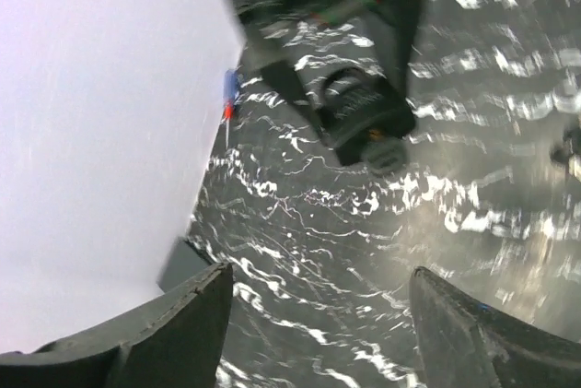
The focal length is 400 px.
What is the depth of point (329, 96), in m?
0.264
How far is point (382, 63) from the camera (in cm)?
25.7
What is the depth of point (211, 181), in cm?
71.7
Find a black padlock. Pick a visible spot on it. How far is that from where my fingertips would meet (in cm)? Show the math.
Where the fingertips would meet: pixel (318, 272), depth: about 14.9 cm
Black padlock: pixel (366, 115), depth: about 24.7 cm
Ahead = object depth - fingertip depth = 24.7 - 14.9 = 9.8 cm
Right of the fingertips: about 2.8 cm
Down from the fingertips: about -8.5 cm
Total distance = sqrt(ahead^2 + right^2 + down^2) = sqrt(9.8^2 + 2.8^2 + (-8.5)^2) = 13.3 cm
